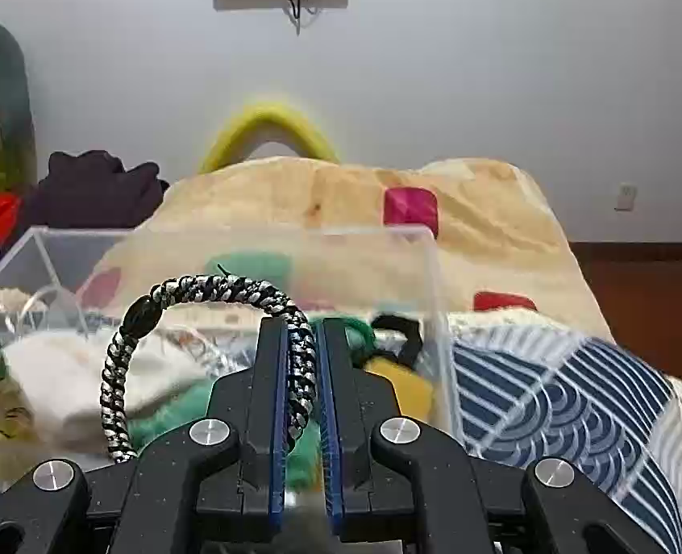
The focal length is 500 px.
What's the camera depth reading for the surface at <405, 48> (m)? 1.39 m
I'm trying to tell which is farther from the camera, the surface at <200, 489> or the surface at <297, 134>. the surface at <297, 134>
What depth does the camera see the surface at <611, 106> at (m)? 1.44 m
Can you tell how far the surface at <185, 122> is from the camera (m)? 1.54 m
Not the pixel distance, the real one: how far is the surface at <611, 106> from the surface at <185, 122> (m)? 1.45 m
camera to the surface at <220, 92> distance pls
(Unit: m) 1.49 m
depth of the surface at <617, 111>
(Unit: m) 1.45 m
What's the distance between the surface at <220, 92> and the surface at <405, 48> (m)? 0.61 m
